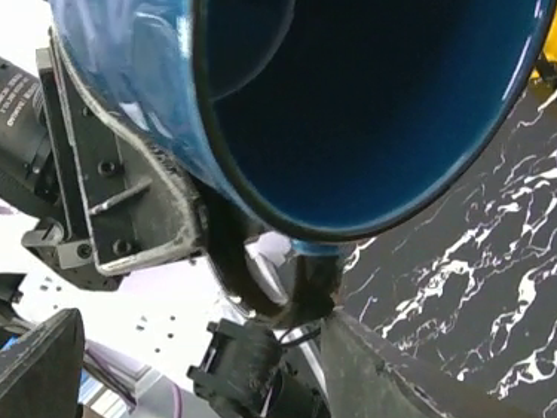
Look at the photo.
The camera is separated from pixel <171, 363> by 53.2cm.
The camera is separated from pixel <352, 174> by 14.3cm.
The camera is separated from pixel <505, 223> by 59.9cm.
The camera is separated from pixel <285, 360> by 67.0cm.
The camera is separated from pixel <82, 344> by 13.6cm.
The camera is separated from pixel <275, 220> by 10.7cm.
